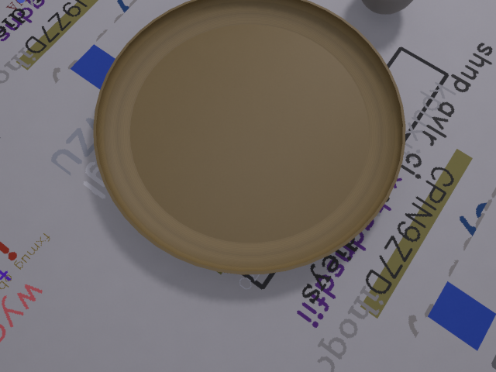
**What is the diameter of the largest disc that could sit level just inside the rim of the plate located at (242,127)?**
0.185 m.

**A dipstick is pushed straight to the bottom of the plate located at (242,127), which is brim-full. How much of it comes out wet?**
0.011 m.

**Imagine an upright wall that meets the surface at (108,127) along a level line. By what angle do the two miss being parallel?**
61 degrees.

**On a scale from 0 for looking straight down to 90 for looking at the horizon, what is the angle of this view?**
17 degrees.

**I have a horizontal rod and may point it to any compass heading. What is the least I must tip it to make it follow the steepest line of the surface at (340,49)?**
17 degrees.

